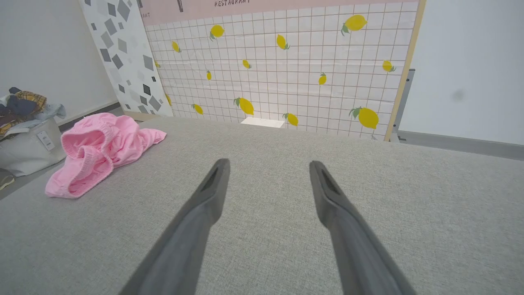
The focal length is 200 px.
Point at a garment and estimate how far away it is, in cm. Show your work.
Position in the image: (102, 152)
Edge pixels: (78, 121), (111, 172)
Size in pixels = √((111 − 78)² + (172 − 121)²) = 61 px
Physical size ≈ 10.9 cm
Distance from the camera = focal length × physical size ÷ size in pixels = 200 × 10.9 ÷ 61 = 35.7 cm
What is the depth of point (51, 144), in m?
1.13
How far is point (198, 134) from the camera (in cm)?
48.0
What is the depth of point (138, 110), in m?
1.47
